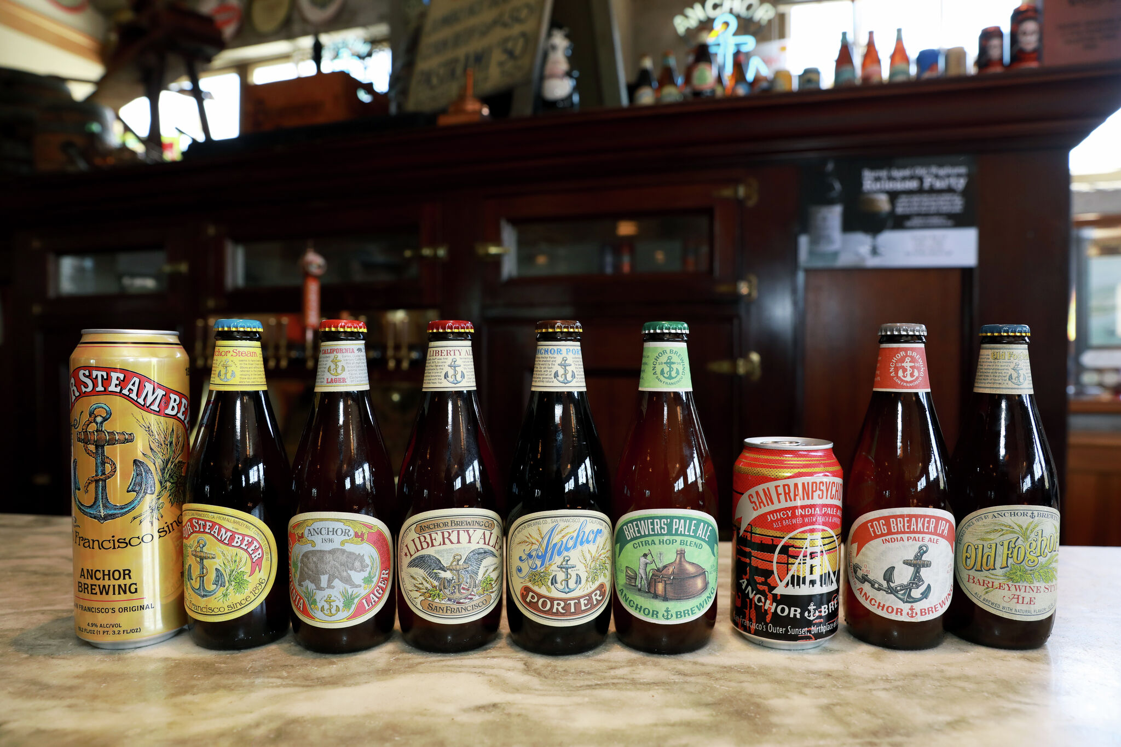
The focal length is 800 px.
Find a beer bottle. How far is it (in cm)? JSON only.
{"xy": [665, 508], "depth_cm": 48.4}
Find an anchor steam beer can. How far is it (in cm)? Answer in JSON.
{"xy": [128, 484], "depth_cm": 47.6}
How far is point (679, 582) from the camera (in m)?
0.463
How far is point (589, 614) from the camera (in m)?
0.465
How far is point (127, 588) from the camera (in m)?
0.479
